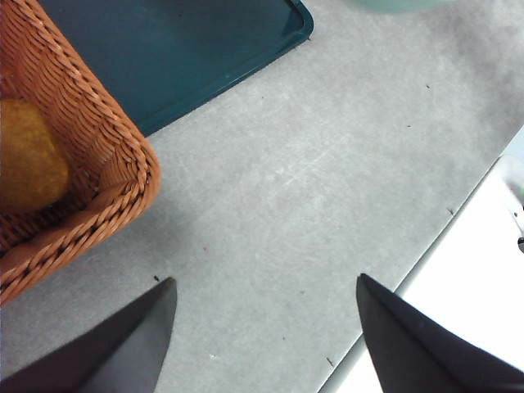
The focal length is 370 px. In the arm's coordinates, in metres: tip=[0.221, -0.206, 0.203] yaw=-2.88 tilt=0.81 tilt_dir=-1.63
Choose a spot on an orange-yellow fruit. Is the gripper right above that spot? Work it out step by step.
Orange-yellow fruit: pixel (24, 164)
Spot straight below the gripper: (194, 324)
Error right in the image: about -0.115 m
Error up in the image: about 0.082 m
Image right, in the arm's axes = (cos(yaw), sin(yaw)) = (cos(-2.88), sin(-2.88)) = (-0.966, -0.259)
Image up, in the arm's axes = (-sin(yaw), cos(yaw)) = (0.259, -0.966)
Move = error right * image right + error up * image up = -0.115 * (-0.966, -0.259) + 0.082 * (0.259, -0.966) = (0.132, -0.049) m
Target = tip + move = (0.221, -0.206) + (0.132, -0.049) = (0.353, -0.255) m
Length of the move = sqrt(0.132^2 + (-0.049)^2) = 0.141 m
Lined up (within 0.02 m)? 0.141 >= 0.02, so no
